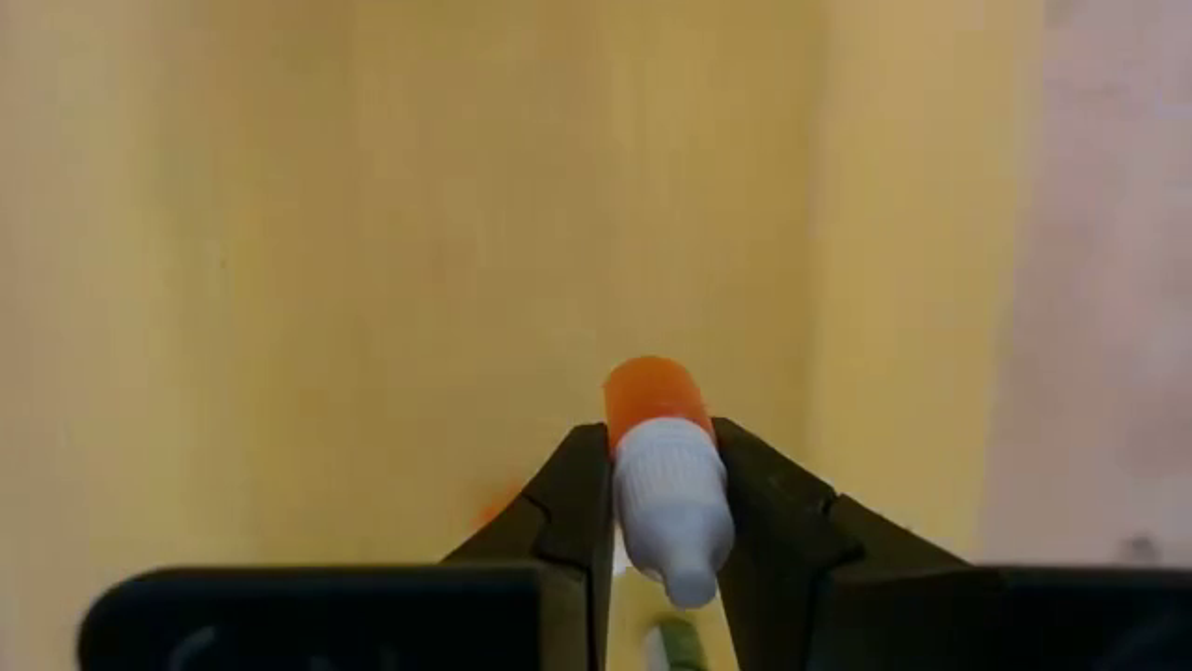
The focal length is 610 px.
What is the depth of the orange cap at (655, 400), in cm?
10.2
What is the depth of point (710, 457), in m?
0.088
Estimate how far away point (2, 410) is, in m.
0.168
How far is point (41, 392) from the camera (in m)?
0.167
